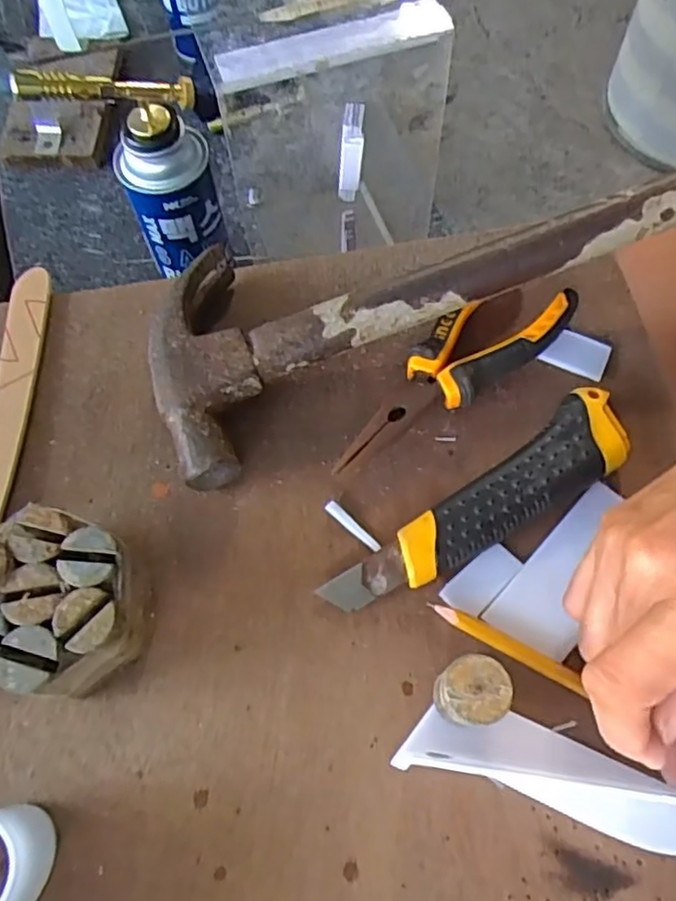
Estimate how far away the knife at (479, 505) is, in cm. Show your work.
Edges: (335, 606), (609, 393)
Actual span parallel to the image plane: about 16.5 cm
Apparent span = sqrt((609 - 335)^2 + (606 - 393)^2) = 347 px
Focal length: about 650 px
Depth = focal length * actual span / apparent span = 650 * 16.5 / 347 = 30.9 cm
